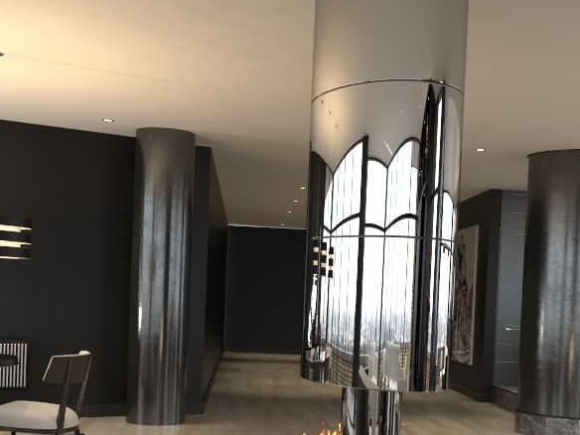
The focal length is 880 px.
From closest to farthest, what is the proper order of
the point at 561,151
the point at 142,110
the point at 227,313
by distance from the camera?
the point at 142,110 < the point at 561,151 < the point at 227,313

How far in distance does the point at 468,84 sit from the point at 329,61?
264 centimetres

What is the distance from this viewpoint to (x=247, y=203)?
1445cm

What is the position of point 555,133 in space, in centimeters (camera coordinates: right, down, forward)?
(227, -72, 750)

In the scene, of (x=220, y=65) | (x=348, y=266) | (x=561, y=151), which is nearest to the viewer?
(x=348, y=266)

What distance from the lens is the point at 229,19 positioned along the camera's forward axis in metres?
4.99

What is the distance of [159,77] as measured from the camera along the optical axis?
642 cm

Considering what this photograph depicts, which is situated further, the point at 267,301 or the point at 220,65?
the point at 267,301

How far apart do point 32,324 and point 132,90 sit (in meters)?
2.71

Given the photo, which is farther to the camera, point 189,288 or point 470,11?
point 189,288

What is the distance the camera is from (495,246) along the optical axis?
436 inches

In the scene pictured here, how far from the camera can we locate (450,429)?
8.38 metres

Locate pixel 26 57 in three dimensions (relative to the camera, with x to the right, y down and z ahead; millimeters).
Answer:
(-1717, -1031, 6081)

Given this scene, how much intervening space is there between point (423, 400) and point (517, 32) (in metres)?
6.83

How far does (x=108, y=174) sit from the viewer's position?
28.6ft

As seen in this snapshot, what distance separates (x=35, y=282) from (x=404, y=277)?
5774 millimetres

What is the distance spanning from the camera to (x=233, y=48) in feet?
18.2

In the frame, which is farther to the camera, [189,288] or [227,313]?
[227,313]

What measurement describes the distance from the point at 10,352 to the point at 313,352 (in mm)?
4787

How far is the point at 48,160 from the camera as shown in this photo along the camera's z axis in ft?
27.9

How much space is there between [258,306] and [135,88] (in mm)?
12569

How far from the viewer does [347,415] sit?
362cm

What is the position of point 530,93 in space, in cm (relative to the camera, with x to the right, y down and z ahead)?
(169, -87, 620)
